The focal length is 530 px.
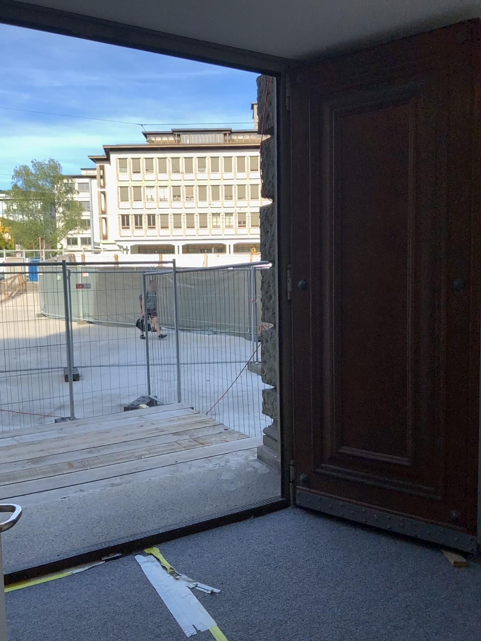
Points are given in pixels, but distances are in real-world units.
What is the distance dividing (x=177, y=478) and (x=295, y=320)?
1.57 metres

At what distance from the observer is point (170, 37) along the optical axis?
9.70ft

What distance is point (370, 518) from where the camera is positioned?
3.24 m

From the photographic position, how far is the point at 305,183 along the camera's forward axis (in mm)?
3389

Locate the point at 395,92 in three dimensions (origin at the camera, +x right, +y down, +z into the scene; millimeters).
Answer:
(873, -1233, 2986)

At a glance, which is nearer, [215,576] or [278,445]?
[215,576]

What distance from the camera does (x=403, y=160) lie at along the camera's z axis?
299cm

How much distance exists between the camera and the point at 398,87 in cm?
298

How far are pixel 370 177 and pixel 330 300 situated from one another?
77cm

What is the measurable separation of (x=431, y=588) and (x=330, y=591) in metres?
0.50

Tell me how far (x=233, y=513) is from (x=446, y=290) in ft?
6.30

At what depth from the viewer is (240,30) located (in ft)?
9.32

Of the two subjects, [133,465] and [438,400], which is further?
[133,465]

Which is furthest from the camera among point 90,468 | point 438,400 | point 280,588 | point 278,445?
point 90,468

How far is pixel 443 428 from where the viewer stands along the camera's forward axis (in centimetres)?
296

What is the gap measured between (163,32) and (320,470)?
2.75 m

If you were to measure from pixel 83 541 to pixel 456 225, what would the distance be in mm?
2736

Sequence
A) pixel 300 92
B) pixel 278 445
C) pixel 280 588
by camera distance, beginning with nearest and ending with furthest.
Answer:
pixel 280 588, pixel 300 92, pixel 278 445

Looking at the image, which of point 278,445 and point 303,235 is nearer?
point 303,235

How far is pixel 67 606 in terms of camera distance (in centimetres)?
257

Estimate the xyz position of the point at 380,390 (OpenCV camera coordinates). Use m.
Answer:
(0.84, 0.46, 3.17)

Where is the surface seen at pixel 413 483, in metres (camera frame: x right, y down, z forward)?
(1.01, 0.98, 3.09)

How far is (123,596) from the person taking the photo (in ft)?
8.68
